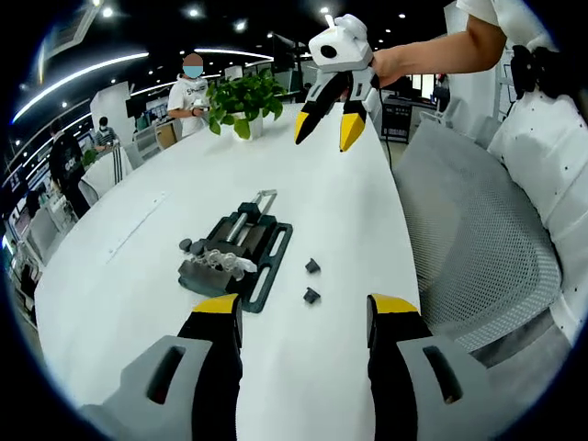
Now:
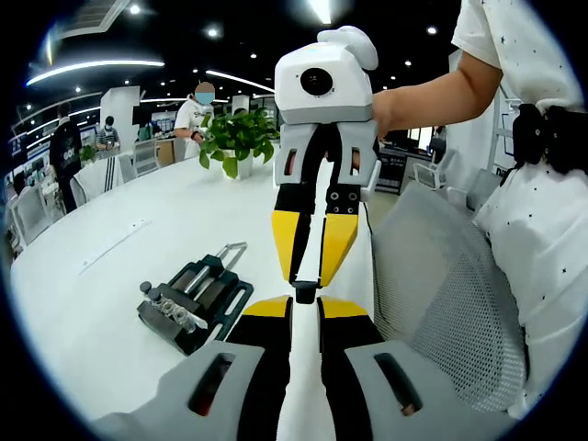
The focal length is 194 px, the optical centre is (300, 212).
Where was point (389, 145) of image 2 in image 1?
[392, 95]
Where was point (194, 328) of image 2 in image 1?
[243, 274]
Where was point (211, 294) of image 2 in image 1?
[254, 238]
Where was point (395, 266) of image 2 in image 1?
[420, 196]
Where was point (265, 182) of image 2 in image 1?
[281, 136]
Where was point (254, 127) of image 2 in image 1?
[261, 87]
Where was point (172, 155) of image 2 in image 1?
[173, 137]
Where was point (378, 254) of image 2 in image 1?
[401, 189]
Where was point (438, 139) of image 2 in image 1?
[441, 87]
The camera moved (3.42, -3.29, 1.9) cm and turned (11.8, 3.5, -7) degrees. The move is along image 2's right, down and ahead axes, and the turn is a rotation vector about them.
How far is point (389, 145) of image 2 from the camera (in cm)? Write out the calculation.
Same point in image 1: (392, 95)
Lens distortion: too large to triangulate
Depth ≈ 271.4 cm
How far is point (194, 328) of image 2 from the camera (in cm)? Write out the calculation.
Same point in image 1: (243, 274)
Lens distortion: too large to triangulate
Depth ≈ 17.5 cm
